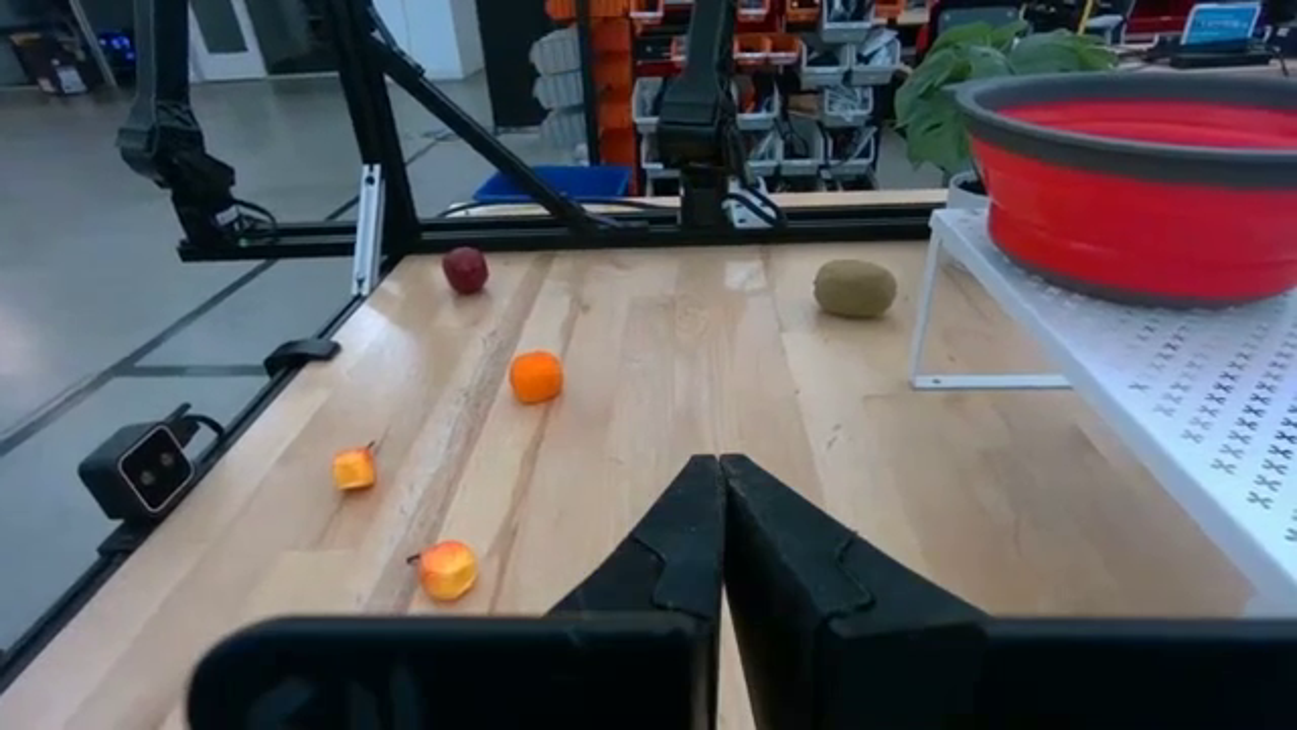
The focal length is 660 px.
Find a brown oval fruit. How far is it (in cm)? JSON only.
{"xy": [854, 282], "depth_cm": 58.1}
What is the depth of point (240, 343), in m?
2.35
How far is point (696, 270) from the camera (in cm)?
70.6
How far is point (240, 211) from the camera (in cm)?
81.2
